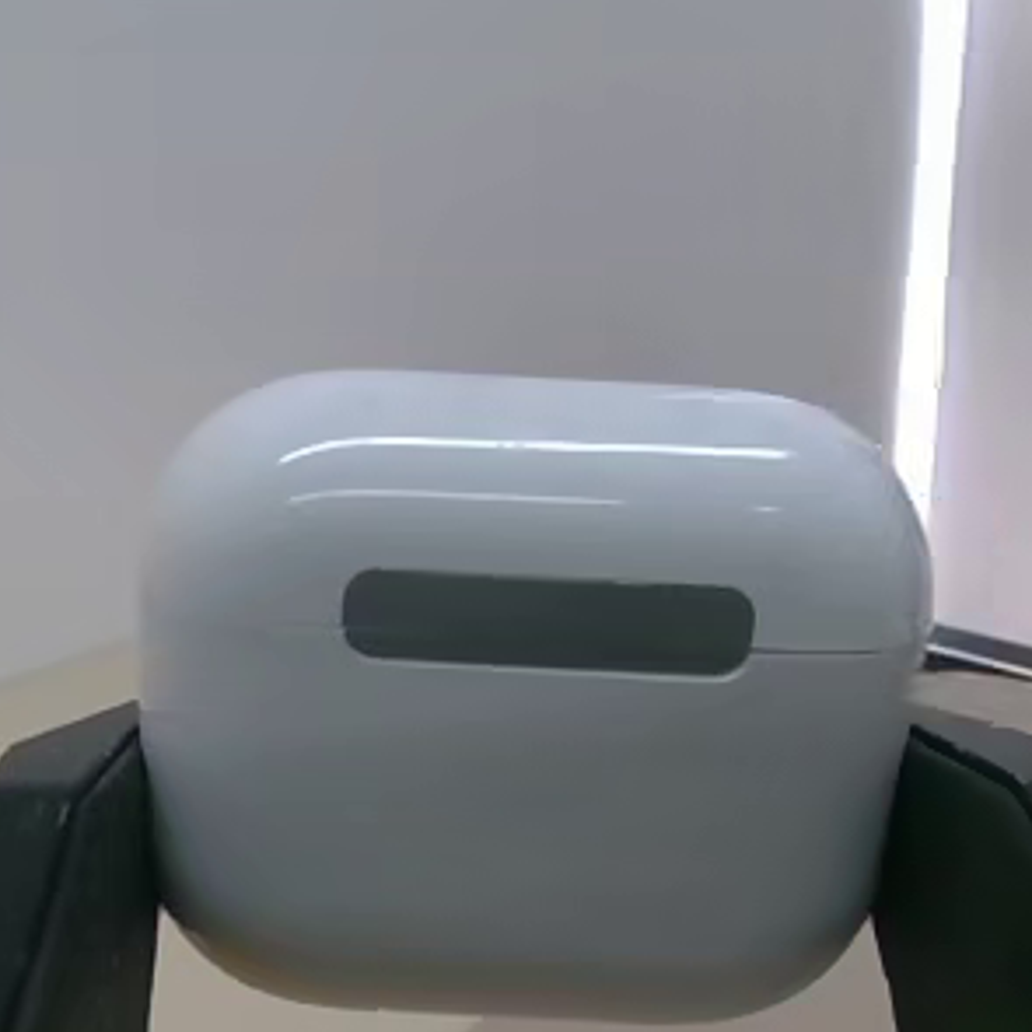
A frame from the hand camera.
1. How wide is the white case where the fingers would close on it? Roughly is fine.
Probably around 5 cm.
